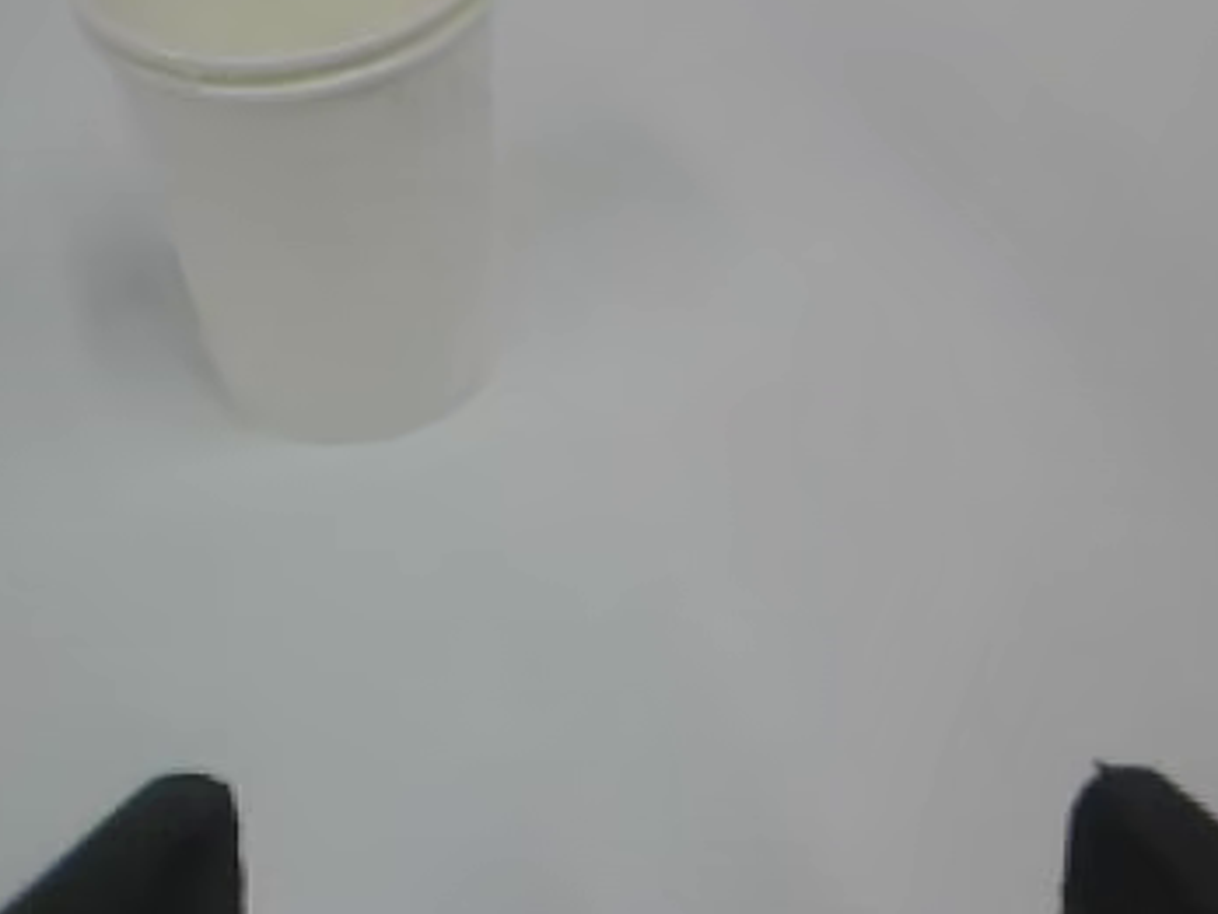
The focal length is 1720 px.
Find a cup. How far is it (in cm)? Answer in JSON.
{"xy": [309, 152], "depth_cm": 26.8}
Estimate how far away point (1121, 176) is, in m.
0.373
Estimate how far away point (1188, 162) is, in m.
0.376
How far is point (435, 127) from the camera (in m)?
0.278
